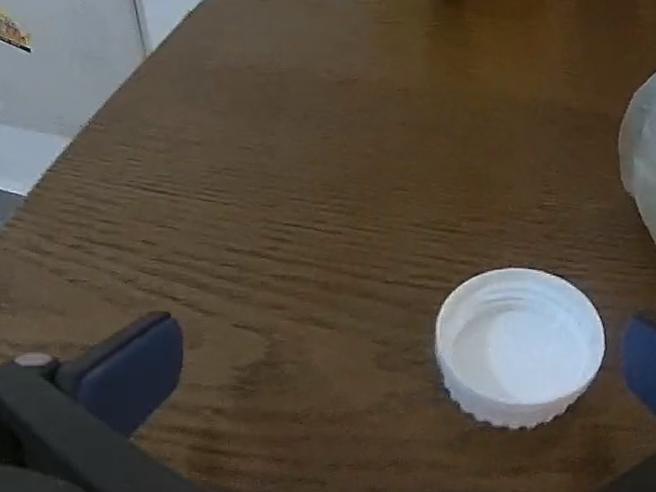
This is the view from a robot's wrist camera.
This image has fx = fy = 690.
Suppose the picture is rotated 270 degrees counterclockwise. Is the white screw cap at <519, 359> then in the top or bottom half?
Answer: bottom
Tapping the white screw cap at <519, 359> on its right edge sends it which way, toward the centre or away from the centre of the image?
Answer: toward the centre
